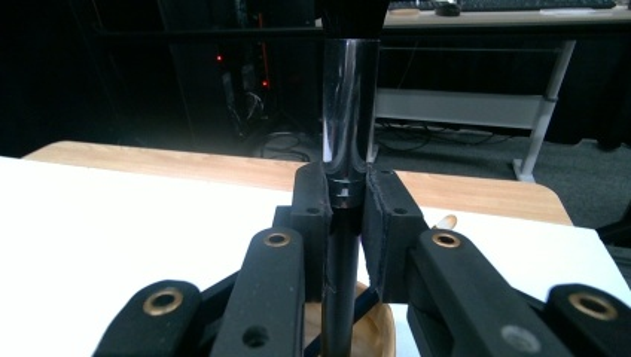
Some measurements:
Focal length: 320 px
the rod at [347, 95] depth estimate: 3.2 in
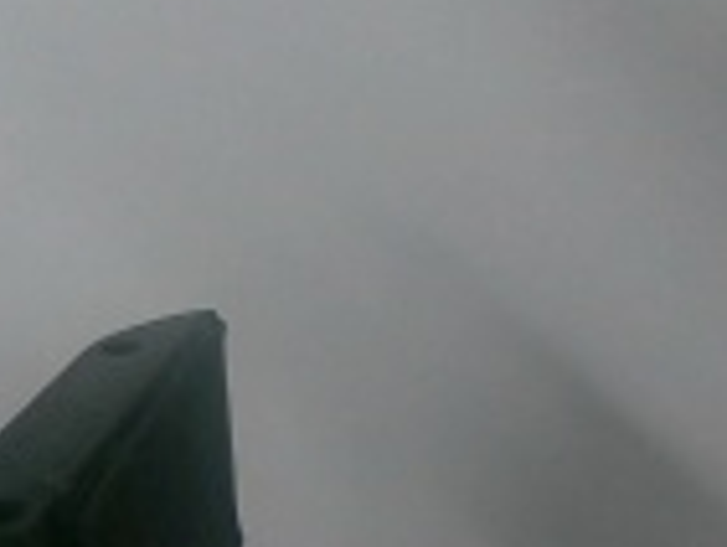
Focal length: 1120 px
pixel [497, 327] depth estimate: 5.8 in
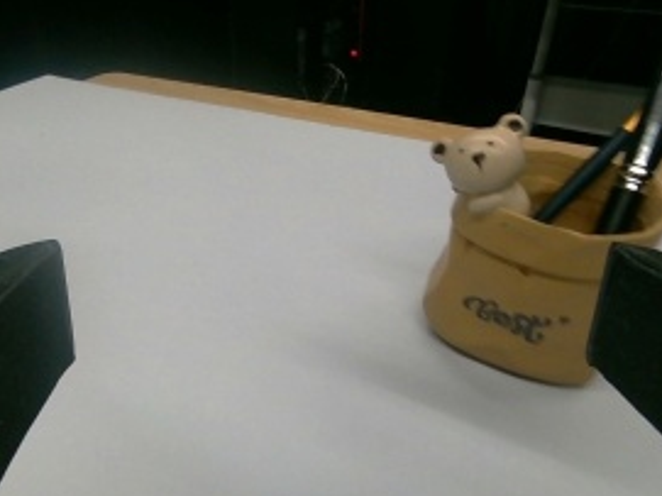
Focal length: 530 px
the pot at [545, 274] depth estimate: 8.0 in
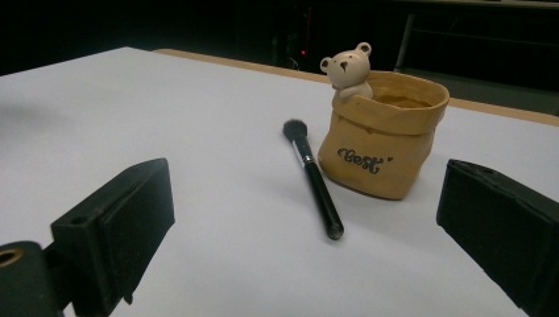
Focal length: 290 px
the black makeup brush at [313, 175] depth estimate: 9.0 in
